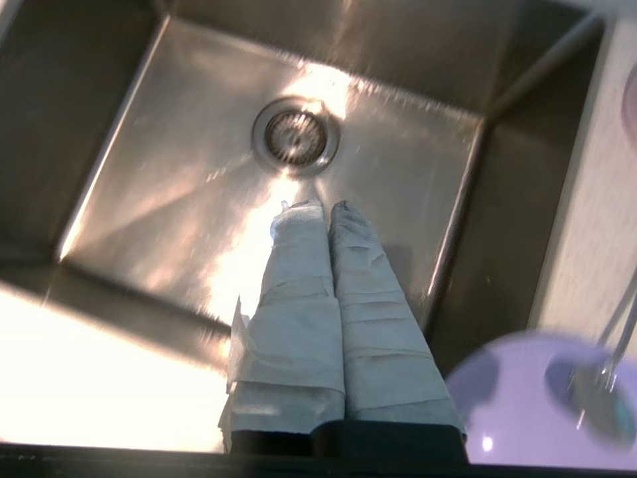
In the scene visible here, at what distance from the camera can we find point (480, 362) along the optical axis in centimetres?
31.0

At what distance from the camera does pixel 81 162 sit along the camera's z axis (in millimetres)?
525

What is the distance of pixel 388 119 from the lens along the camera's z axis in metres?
0.61

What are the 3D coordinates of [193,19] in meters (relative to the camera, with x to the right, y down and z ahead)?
(-0.179, -0.314, 0.598)

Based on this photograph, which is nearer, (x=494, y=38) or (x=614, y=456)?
(x=614, y=456)

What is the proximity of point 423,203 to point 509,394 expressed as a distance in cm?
31.3

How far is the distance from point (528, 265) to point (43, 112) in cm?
50.3

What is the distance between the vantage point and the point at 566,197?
0.37 metres

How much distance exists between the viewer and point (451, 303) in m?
0.52

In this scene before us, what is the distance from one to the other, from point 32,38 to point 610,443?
59.1 cm

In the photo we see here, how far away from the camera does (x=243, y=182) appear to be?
58.0 centimetres

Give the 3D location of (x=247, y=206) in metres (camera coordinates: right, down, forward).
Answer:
(-0.096, -0.044, 0.572)

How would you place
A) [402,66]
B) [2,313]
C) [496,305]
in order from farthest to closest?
1. [402,66]
2. [496,305]
3. [2,313]

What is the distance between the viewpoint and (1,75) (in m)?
0.37

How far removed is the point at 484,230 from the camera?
49.8 centimetres

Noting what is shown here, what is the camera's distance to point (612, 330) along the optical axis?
0.34 meters

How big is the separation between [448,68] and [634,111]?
21.9 cm

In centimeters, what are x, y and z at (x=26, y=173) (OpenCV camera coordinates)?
(-31.6, -7.1, 43.8)

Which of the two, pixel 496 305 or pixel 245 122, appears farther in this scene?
pixel 245 122

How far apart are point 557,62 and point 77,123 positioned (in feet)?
1.76

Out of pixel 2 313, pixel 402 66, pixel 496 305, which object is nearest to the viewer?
pixel 2 313

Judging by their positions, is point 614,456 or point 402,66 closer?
point 614,456

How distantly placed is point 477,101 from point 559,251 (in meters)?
0.29
